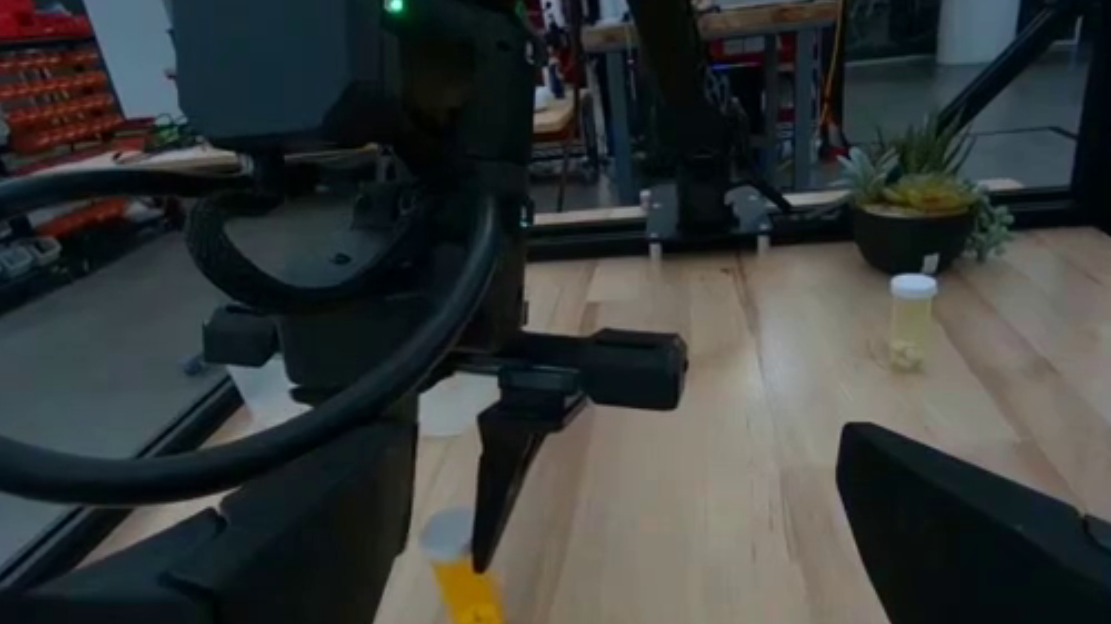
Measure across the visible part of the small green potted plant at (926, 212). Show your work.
Physical size: about 12.2 cm
Edge pixels: (896, 138), (948, 265)
Size in pixels = sqrt((948 - 896)^2 + (265 - 138)^2) = 137 px
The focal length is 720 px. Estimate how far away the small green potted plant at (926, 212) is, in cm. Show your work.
Distance = focal length * physical size / size in pixels = 720 * 12.2 / 137 = 64.1 cm
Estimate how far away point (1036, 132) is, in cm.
383.1
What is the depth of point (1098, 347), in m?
0.477
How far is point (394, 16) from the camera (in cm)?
17.9
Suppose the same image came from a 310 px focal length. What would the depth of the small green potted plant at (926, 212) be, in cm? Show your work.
Distance = focal length * physical size / size in pixels = 310 * 12.2 / 137 = 27.6 cm
